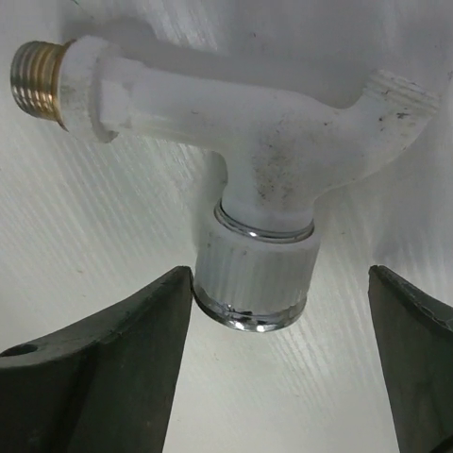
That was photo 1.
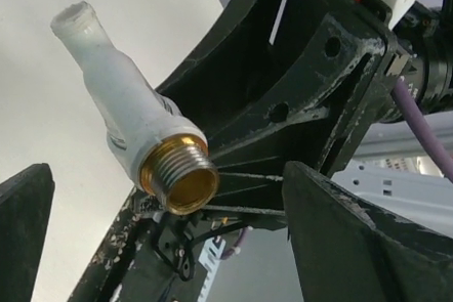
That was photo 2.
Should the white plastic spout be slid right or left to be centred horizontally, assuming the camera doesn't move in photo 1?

Left

